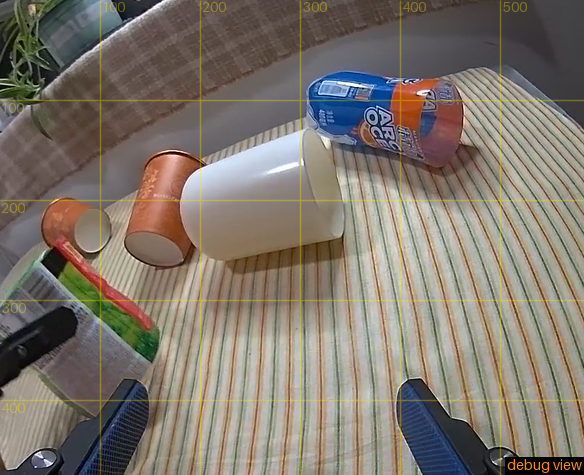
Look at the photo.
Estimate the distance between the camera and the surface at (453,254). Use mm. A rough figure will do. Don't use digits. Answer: two hundred two millimetres
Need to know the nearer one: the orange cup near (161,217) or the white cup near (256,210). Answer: the white cup
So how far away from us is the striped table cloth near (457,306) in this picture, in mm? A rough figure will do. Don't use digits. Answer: one hundred seventy-eight millimetres
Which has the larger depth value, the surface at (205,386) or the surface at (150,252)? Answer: the surface at (150,252)
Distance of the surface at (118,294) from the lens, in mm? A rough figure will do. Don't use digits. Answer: two hundred one millimetres
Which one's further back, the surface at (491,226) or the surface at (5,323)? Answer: the surface at (491,226)
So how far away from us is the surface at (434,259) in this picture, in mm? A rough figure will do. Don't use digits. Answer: two hundred five millimetres
